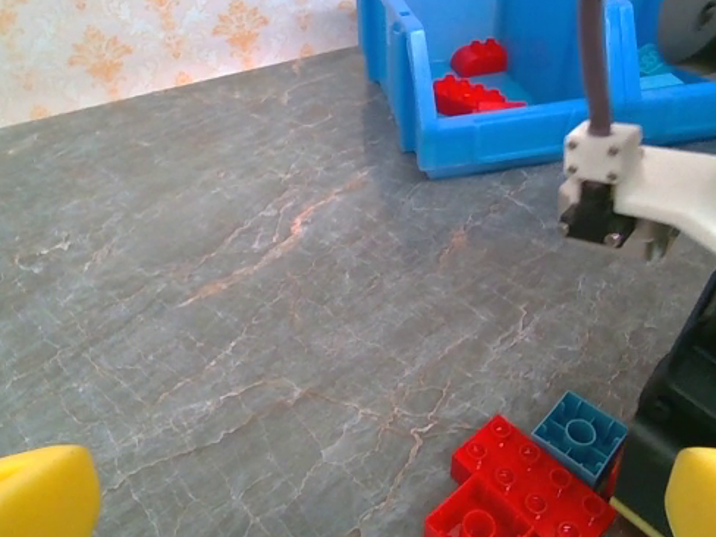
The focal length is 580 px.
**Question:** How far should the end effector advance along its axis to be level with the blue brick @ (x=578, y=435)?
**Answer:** 13.4cm

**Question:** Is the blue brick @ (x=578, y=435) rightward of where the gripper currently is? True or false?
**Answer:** True

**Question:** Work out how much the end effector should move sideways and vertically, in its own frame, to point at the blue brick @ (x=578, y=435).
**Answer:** Right by 9.0cm / down by 11.4cm

